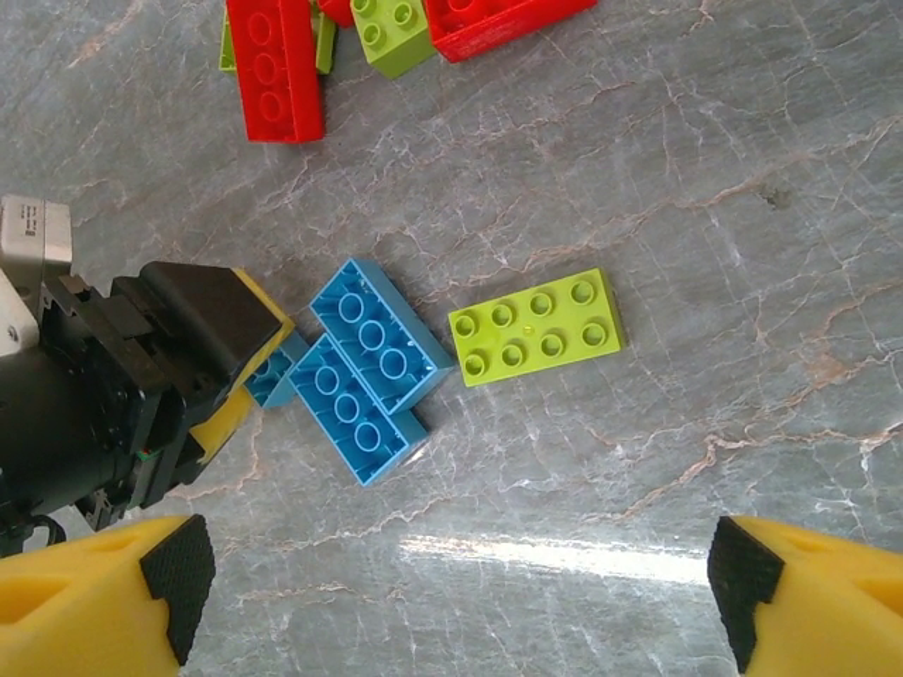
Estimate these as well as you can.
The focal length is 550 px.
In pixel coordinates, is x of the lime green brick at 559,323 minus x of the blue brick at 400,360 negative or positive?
positive
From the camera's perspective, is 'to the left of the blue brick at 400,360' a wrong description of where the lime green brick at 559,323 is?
yes
